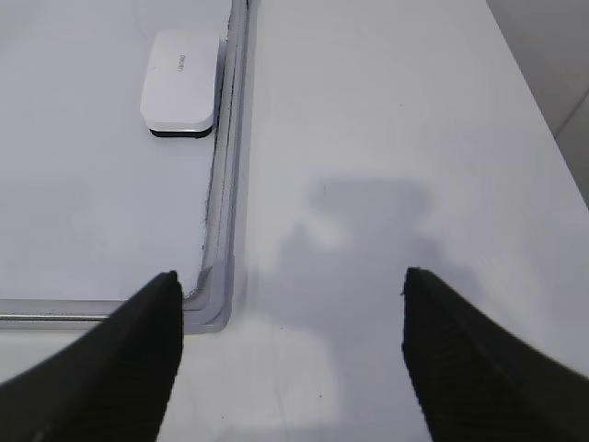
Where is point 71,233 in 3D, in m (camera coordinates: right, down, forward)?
(-0.169, 0.022, 0.342)

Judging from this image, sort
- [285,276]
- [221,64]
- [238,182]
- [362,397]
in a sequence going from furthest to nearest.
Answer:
1. [221,64]
2. [238,182]
3. [285,276]
4. [362,397]

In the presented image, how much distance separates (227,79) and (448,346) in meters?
0.411

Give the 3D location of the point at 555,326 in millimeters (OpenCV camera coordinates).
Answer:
(185, 87, 325)

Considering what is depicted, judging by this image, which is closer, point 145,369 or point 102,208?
point 145,369

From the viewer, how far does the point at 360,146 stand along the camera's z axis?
0.419 metres

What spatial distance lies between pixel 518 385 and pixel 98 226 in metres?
0.334

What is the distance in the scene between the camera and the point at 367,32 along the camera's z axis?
1.742 ft

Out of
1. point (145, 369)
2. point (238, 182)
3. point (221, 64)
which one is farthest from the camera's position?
point (221, 64)

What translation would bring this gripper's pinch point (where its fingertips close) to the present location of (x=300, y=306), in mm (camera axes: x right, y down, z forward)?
(4, 47, 200)

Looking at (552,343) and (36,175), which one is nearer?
(552,343)

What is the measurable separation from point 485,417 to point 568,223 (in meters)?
0.364

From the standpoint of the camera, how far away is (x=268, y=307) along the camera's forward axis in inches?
12.59

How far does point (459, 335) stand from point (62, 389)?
69 mm

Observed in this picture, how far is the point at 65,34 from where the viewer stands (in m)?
0.488

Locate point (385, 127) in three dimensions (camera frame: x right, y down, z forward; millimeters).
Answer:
(86, -74, 438)

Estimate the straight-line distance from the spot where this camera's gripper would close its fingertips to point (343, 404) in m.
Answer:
0.194

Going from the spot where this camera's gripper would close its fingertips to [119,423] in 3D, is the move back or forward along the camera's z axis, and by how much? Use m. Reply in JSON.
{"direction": "back", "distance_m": 0.040}

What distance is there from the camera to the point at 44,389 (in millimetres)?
69

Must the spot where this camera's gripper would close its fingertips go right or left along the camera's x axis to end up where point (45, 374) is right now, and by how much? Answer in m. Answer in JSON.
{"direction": "left", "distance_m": 0.040}

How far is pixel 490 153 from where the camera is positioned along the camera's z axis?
1.396 feet

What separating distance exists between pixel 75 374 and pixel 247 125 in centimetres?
36.8

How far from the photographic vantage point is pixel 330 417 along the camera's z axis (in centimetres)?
28.0

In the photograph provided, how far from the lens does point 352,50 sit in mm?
510

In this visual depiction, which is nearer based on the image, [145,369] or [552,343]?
[145,369]

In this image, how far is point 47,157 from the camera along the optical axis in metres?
0.385

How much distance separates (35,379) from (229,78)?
1.373 feet
